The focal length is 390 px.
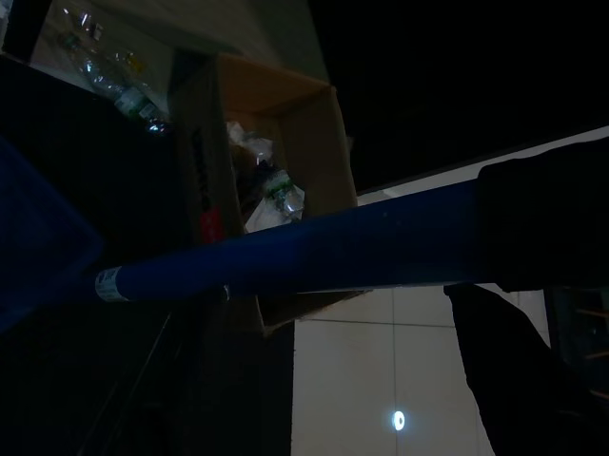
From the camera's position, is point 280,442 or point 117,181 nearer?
point 117,181

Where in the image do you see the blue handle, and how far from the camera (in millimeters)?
(284,250), 116 millimeters

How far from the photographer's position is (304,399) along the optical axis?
76.0cm

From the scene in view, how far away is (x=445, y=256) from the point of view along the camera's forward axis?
3.43 inches

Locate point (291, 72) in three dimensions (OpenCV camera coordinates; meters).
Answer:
(-0.019, -0.242, 0.627)

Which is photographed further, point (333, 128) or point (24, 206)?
point (333, 128)

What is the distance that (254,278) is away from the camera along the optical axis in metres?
0.124

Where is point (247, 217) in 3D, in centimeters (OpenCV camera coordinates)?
(-9.5, -0.6, 65.9)

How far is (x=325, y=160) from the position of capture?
73.1 centimetres

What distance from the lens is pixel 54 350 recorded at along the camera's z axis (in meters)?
0.459

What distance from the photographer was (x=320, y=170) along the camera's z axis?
0.742 metres

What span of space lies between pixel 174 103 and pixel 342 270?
0.583 m

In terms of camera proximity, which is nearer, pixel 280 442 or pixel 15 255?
pixel 15 255

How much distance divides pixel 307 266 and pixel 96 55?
57.5cm

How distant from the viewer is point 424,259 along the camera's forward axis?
9.0cm

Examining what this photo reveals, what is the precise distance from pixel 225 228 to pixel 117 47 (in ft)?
1.049

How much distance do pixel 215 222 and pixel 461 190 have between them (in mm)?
484

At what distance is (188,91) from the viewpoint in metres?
0.574
